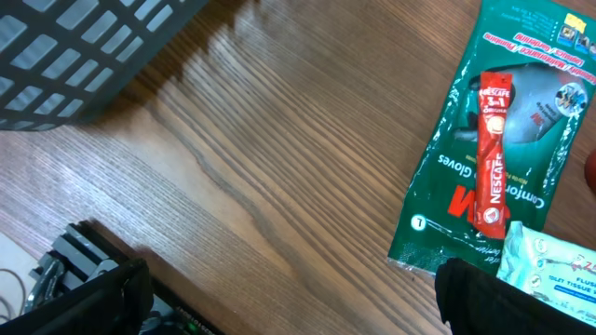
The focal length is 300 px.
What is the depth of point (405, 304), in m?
0.295
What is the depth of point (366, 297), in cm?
29.5
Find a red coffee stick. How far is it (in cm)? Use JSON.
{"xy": [495, 82], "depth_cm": 28.4}
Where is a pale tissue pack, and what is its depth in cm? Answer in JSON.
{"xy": [547, 265], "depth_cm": 26.5}
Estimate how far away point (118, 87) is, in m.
0.283
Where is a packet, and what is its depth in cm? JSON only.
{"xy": [533, 40], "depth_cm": 28.7}
